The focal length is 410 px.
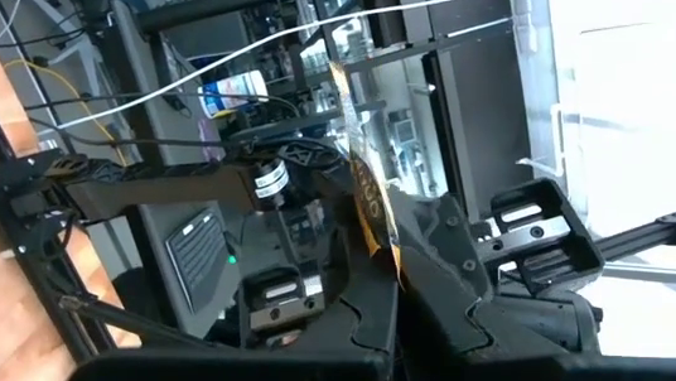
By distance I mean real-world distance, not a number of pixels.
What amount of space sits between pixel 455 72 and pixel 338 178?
3.03 metres

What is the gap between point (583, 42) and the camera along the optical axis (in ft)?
8.65

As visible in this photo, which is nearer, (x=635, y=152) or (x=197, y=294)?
(x=197, y=294)

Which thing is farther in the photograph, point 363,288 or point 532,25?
point 532,25

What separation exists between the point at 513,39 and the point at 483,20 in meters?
0.29

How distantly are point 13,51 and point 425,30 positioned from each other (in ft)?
8.26

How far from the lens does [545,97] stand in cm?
304.4

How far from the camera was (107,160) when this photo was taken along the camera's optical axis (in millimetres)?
578

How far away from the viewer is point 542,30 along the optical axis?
2.89 metres

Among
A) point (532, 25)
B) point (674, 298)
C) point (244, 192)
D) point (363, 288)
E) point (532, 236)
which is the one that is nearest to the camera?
point (363, 288)

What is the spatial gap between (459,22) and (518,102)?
0.81 metres

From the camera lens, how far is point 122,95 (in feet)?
2.88

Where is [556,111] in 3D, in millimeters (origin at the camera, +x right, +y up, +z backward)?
(1588, 572, -2933)

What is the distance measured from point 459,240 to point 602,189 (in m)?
3.14

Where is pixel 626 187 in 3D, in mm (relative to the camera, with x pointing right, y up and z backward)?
(1879, 21, -2618)

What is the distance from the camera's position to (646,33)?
225.2cm

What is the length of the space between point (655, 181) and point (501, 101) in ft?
4.04

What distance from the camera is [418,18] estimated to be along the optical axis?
3.01 m

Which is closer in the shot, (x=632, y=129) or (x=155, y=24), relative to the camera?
(x=155, y=24)

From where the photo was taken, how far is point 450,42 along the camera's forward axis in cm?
308.1

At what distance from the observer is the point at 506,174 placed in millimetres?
3431

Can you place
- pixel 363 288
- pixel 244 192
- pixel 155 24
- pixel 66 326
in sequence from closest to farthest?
pixel 363 288, pixel 244 192, pixel 66 326, pixel 155 24

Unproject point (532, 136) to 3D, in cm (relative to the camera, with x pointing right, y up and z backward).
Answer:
(159.3, 43.8, -331.3)
